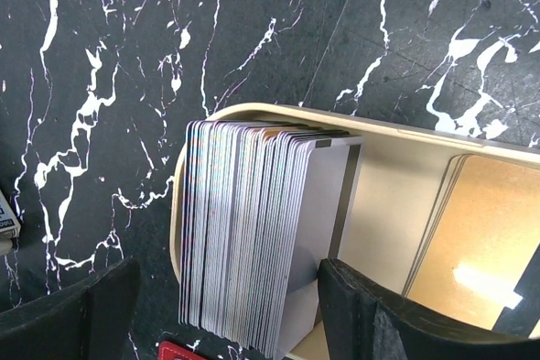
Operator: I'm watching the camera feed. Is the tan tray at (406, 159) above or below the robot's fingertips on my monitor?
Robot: Above
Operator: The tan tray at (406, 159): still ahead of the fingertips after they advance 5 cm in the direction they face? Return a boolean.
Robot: False
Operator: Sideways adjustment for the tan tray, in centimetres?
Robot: right 7.6
